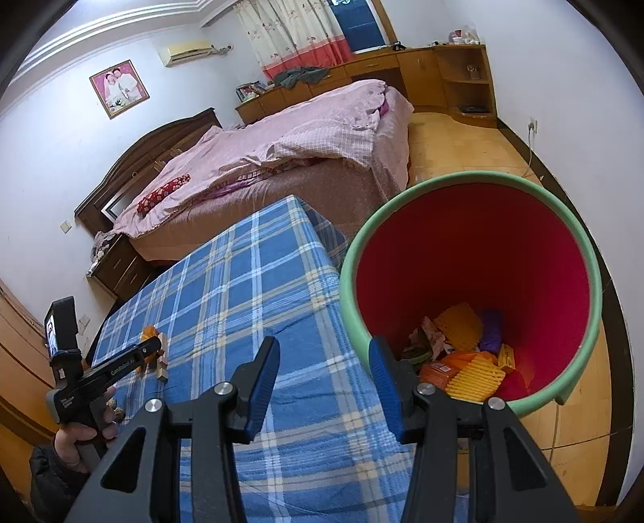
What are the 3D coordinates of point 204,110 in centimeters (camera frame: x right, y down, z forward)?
(-146.9, -210.5, 228.3)

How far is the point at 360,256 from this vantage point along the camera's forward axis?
0.727 ft

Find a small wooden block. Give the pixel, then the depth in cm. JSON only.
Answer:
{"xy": [162, 364], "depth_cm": 25.0}

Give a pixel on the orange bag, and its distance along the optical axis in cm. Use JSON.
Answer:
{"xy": [148, 332], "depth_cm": 27.1}

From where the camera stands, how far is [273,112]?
2.752 meters

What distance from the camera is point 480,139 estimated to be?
142.0 centimetres

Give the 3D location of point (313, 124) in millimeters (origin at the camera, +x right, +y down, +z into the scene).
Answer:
(-33, -540, 737)

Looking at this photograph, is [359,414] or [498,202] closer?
[359,414]

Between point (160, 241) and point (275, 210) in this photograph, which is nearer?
point (275, 210)

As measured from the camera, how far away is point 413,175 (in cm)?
136.6

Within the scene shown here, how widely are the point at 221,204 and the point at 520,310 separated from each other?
104.8 cm

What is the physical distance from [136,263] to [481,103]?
11.107 feet

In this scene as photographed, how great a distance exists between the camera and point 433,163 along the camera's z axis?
4.548 feet

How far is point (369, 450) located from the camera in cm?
13.0

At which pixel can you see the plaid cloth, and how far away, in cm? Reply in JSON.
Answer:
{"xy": [242, 290], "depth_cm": 28.9}

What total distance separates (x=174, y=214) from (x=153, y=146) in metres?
1.518

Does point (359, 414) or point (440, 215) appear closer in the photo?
point (359, 414)

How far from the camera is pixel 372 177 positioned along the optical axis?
0.687 m

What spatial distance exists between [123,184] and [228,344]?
2.407 m

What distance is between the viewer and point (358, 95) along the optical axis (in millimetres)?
1104
